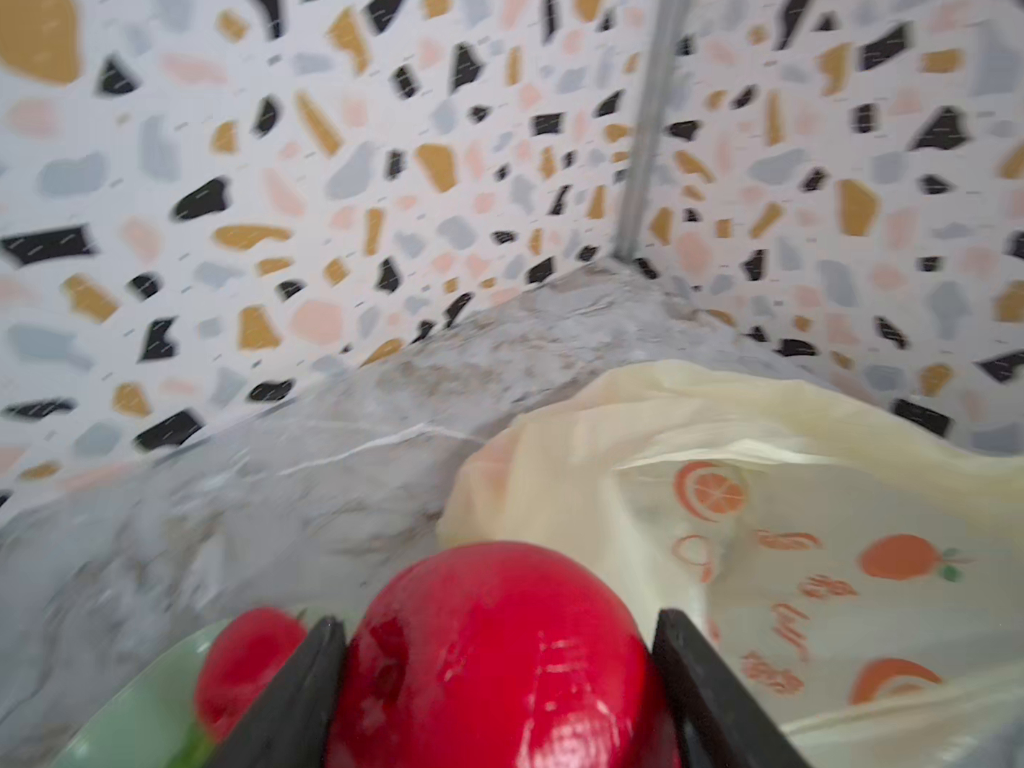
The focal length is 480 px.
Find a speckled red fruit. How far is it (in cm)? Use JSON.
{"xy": [501, 676], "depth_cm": 6.8}
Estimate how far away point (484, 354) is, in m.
0.589
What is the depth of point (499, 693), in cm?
6.7
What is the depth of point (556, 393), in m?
0.543
